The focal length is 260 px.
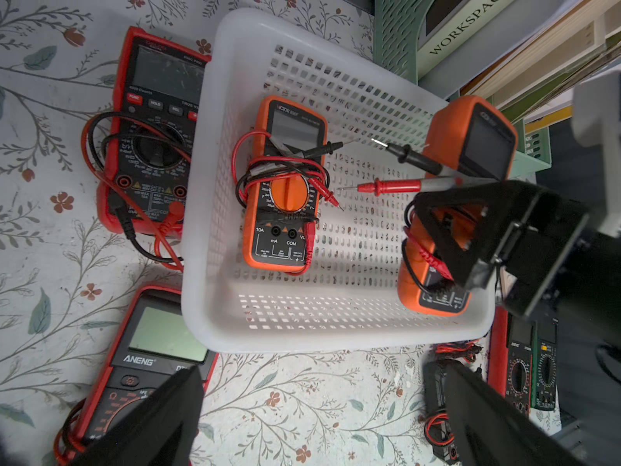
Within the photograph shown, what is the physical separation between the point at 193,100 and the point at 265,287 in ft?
0.63

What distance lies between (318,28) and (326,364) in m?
0.43

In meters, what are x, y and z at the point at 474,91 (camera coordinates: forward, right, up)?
(0.377, 0.243, 0.195)

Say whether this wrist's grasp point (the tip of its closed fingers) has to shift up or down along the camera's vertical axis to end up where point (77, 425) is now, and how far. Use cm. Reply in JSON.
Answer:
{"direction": "down", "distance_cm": 8.9}

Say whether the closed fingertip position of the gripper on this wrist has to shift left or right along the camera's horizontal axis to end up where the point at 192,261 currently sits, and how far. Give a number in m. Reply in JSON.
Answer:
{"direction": "left", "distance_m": 0.086}

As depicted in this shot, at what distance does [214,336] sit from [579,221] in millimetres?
232

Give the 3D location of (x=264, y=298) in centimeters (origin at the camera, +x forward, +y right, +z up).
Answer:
(27.8, -4.8, -6.4)

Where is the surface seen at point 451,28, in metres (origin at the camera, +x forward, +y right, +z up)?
(0.295, 0.163, 0.221)

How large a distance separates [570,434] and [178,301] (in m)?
0.81

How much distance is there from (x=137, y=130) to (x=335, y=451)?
0.39 meters

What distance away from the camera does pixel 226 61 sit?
0.21m

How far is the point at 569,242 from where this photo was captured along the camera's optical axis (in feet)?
0.46

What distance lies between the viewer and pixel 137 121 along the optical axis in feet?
0.72

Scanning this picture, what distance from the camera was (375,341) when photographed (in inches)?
9.42

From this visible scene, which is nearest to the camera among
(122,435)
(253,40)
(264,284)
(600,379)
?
(122,435)

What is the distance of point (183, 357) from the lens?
9.48 inches

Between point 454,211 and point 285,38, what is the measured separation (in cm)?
20.4

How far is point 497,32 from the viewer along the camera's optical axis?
10.87 inches

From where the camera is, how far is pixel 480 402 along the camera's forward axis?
7.2 centimetres

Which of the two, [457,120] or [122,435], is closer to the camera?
[122,435]

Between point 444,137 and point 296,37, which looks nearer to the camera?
point 444,137

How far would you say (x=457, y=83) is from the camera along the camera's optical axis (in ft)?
1.05

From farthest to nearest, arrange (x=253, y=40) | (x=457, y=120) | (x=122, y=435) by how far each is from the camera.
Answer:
(x=253, y=40) → (x=457, y=120) → (x=122, y=435)

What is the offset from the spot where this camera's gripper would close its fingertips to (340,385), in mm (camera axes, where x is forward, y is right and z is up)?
(238, 35, -132)

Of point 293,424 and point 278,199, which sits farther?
point 293,424

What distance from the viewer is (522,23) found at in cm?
25.2

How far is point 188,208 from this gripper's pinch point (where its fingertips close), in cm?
14.6
